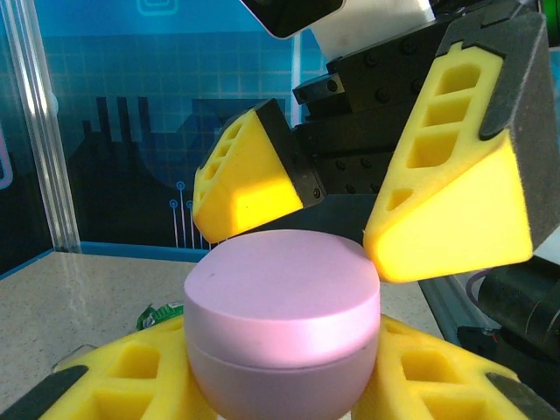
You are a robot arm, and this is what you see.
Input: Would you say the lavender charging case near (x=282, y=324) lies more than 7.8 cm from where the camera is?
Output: No.
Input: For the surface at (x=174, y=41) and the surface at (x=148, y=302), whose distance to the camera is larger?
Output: The surface at (x=174, y=41).
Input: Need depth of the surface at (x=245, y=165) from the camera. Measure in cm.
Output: 15.9 cm.
